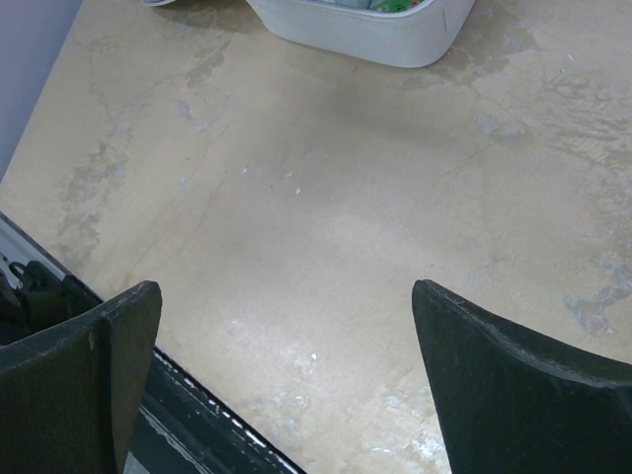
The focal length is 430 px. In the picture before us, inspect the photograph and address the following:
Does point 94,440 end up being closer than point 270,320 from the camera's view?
Yes

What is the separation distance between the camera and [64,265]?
0.561m

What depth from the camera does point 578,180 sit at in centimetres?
35.2

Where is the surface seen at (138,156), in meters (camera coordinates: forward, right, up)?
(0.537, -0.227, 0.103)

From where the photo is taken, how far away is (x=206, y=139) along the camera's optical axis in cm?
49.9

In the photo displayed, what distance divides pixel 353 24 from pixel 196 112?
0.225m

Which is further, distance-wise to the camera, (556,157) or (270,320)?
(270,320)

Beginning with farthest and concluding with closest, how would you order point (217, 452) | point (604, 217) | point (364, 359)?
point (217, 452) → point (364, 359) → point (604, 217)

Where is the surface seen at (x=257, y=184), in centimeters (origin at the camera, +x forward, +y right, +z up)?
(46.4, -6.4, 5.7)

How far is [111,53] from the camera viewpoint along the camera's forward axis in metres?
0.587

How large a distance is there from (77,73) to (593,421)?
0.722 metres

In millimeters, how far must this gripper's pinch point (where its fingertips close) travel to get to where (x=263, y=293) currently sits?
298

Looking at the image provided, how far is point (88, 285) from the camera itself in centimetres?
53.8

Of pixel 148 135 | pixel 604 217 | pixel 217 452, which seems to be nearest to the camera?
pixel 604 217

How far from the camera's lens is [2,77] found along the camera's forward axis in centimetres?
61.0

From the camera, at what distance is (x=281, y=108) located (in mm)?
467

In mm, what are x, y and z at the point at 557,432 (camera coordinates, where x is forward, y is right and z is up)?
(72, 40, -32)

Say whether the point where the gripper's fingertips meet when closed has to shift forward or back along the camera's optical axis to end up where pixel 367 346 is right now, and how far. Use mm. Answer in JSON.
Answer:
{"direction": "forward", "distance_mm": 245}

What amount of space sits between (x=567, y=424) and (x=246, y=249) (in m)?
0.404

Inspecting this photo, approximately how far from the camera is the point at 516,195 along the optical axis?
1.206 ft

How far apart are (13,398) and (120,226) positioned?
0.506 metres

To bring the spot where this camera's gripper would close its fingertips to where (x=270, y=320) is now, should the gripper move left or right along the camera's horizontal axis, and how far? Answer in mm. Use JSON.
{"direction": "left", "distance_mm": 36}

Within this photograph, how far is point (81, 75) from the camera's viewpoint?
604 millimetres

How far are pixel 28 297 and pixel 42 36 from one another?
41.3 centimetres

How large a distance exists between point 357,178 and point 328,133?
0.059 meters

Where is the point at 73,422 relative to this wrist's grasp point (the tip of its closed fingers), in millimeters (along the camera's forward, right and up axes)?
(-63, -41, -21)
